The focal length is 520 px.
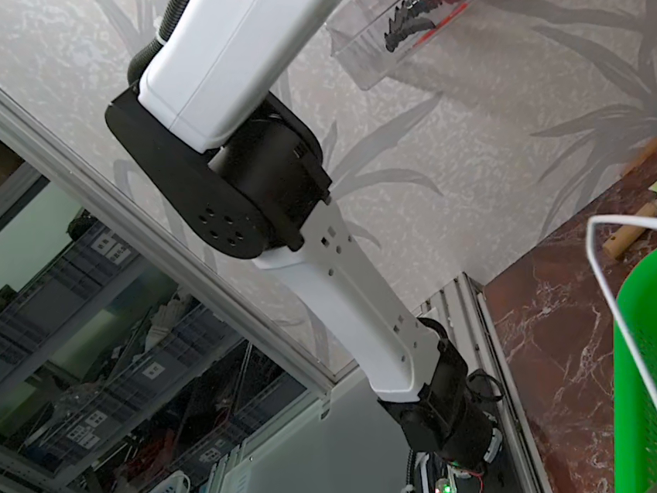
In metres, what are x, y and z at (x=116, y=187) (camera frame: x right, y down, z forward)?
(-0.275, -0.077, 0.809)

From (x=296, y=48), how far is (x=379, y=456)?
22.10 inches

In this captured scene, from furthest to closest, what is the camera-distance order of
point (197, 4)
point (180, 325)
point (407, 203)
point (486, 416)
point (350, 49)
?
point (180, 325), point (407, 203), point (350, 49), point (486, 416), point (197, 4)

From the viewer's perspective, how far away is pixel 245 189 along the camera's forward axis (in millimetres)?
362

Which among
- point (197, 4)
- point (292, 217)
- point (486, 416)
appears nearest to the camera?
point (197, 4)

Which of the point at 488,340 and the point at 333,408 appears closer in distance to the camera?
the point at 488,340

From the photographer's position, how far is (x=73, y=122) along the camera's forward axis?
772 mm

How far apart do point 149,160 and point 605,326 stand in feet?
1.551

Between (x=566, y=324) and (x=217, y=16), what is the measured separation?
0.500 m

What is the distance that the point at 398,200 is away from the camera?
0.792 meters

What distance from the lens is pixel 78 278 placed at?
2204 mm

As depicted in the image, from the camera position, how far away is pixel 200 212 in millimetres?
379

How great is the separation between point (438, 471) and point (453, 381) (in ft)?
0.479

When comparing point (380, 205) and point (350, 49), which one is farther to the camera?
point (380, 205)

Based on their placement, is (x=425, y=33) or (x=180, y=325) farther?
(x=180, y=325)

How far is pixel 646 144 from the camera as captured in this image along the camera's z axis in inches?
28.08

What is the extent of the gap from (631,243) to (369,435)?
0.431 m

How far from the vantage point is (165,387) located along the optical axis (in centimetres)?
243.7

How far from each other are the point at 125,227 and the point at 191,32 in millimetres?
563

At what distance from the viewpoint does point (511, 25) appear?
0.665m

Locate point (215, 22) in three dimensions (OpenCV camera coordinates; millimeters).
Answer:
(-52, -104, 276)

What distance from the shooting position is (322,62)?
71.2 centimetres

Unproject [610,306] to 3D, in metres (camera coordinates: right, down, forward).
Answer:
(0.307, 0.063, 0.517)
